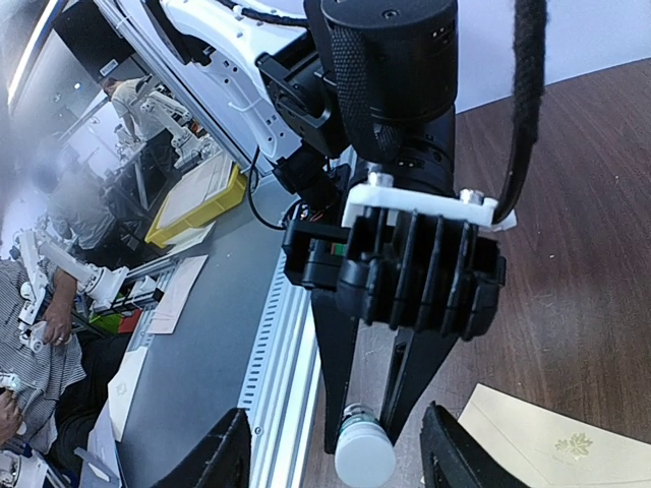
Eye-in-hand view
Using the gripper's own axes, the move from the fingertips to the gold maple-leaf seal is 21 centimetres right, 15 centimetres down and 5 centimetres forward.
Using the gripper's own axes, the move from the fingertips to the white cap near x=364, y=458 is 1 centimetre right, 2 centimetres down and 0 centimetres forward.
